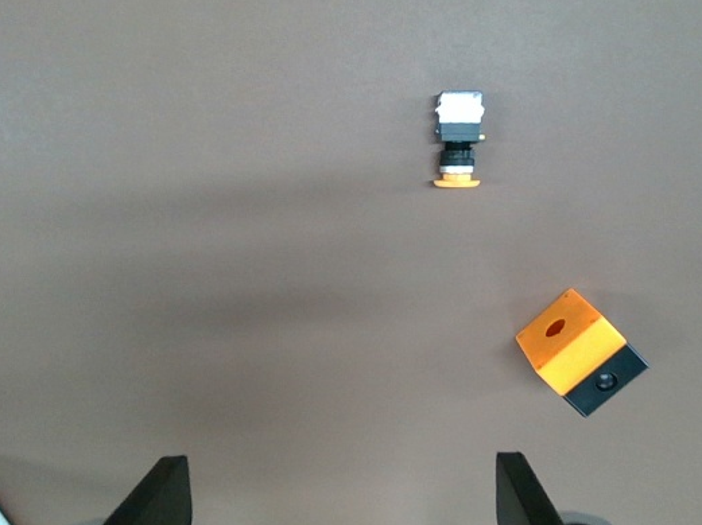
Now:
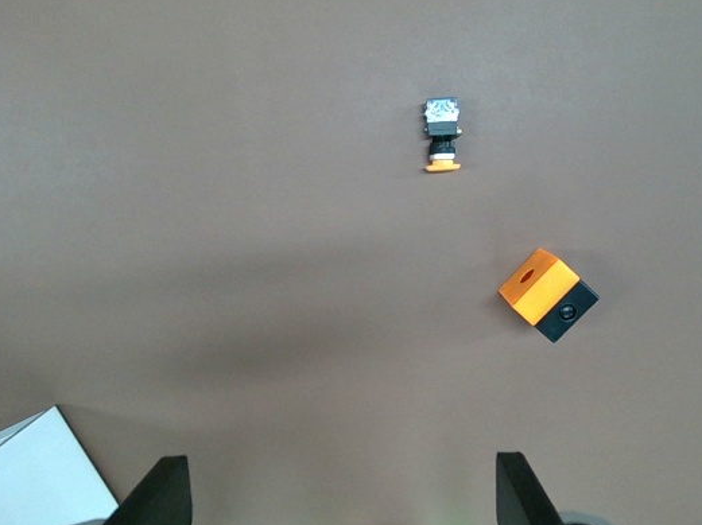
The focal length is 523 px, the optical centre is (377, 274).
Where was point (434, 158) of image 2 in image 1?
[446, 170]
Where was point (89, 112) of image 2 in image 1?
out of view
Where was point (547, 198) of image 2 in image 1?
[587, 227]
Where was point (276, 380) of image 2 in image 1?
[234, 429]
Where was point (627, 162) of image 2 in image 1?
[693, 186]
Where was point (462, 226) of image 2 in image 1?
[476, 257]
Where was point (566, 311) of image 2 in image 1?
[604, 380]
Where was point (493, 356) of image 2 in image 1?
[502, 412]
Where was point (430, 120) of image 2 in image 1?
[444, 120]
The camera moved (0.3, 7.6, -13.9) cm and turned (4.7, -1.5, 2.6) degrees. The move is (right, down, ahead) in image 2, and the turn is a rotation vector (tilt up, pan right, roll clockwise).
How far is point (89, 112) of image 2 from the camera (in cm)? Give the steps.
In image 1: out of view, so can't triangulate
Depth by eye ≈ 59.4 cm
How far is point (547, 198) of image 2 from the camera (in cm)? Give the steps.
In image 1: (587, 227)
Lens distortion: small
Corrected for the turn = (587, 227) rotated by (-4.7, 1.5, -2.6) degrees = (601, 260)
Shift in y = 260 - 198 = 62 px
Pixels from centre = 260 - 274 = -14 px
Depth = (focal length × move down - pixels from centre × move ahead) / shift = (523 × 7.6 - (-14) × (-13.9)) / 62 = (3974.8 - 194.6) / 62 = 3780.2 / 62 = 61.0 cm
